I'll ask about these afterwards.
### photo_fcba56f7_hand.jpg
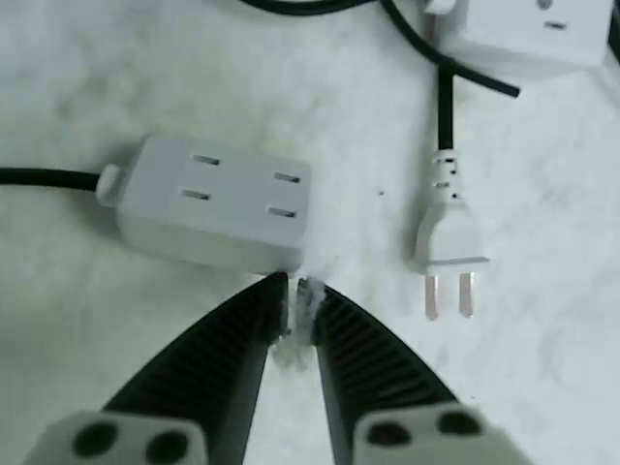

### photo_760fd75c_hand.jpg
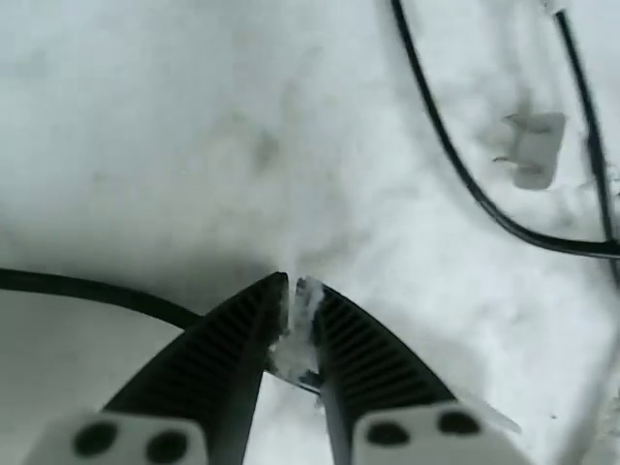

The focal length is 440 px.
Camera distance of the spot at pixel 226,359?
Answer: Approx. 9.7 centimeters
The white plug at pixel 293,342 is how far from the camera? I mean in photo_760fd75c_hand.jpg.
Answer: Approx. 11.9 centimeters
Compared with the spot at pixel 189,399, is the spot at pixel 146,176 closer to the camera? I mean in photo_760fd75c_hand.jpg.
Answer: No
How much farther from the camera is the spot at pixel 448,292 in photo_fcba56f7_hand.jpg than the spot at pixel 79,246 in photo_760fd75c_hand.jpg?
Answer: 3.0 centimeters
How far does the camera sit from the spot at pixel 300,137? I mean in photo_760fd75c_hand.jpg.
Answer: Approx. 12.9 centimeters
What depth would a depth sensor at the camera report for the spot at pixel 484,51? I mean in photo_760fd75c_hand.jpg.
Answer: Approx. 14.0 centimeters
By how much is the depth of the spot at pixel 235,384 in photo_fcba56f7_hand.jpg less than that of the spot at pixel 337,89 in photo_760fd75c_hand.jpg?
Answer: 4.0 centimeters
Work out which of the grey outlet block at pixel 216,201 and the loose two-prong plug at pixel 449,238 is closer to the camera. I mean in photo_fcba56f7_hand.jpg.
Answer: The grey outlet block
